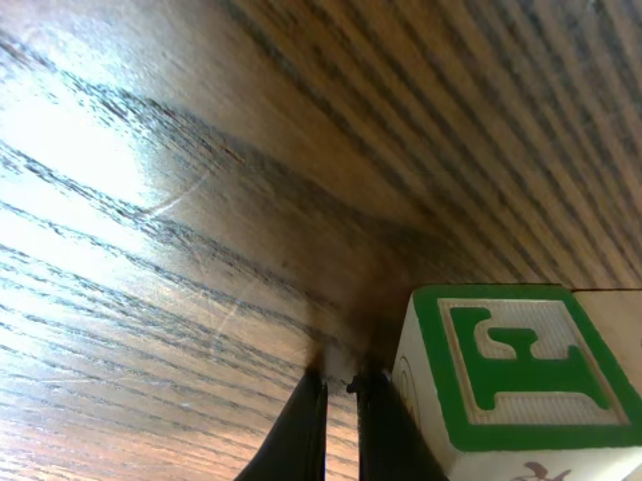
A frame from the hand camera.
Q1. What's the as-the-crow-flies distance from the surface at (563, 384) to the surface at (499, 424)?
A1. The distance of the surface at (563, 384) from the surface at (499, 424) is about 1.3 cm.

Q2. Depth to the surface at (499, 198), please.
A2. Seen from the camera, the surface at (499, 198) lies at a depth of 6.5 cm.

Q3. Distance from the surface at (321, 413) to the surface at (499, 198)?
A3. Going straight from the surface at (499, 198) to the surface at (321, 413) covers 4.9 cm.

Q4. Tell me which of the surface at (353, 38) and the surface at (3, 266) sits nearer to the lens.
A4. For the surface at (353, 38) versus the surface at (3, 266), closer to the camera is the surface at (353, 38).

